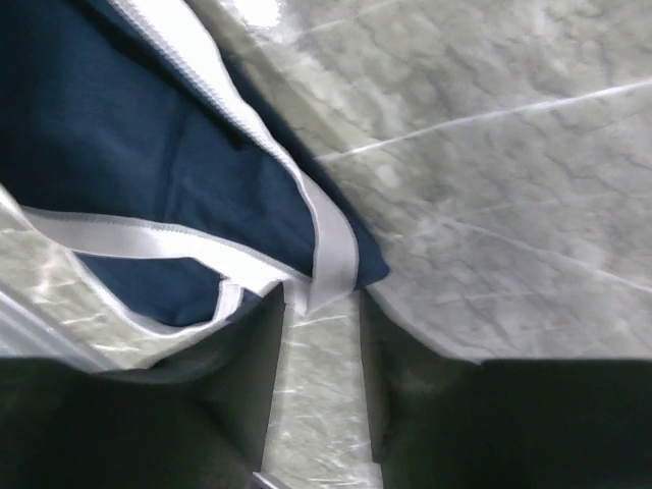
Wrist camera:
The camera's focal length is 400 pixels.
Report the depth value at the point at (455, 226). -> 5.9 inches
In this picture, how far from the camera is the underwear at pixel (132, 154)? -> 5.0 inches
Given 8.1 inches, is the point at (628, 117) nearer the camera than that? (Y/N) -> Y
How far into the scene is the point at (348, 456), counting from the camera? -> 10.1 inches
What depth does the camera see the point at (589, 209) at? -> 5.4 inches
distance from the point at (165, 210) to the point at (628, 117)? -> 6.0 inches
